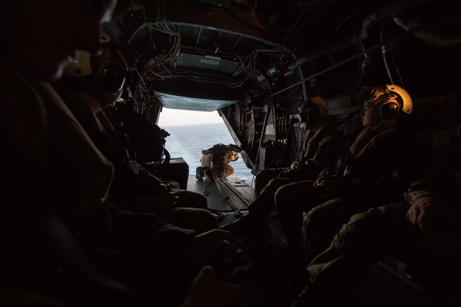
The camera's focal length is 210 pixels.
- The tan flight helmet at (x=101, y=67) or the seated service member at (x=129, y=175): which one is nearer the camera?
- the tan flight helmet
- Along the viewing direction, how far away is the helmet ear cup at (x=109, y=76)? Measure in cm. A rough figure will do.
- 86 centimetres
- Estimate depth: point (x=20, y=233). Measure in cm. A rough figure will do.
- 38 centimetres
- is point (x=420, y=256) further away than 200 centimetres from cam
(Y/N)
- N
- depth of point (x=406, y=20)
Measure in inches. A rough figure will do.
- 54 inches
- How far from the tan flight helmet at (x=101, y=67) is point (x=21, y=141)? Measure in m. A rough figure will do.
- 0.55 metres
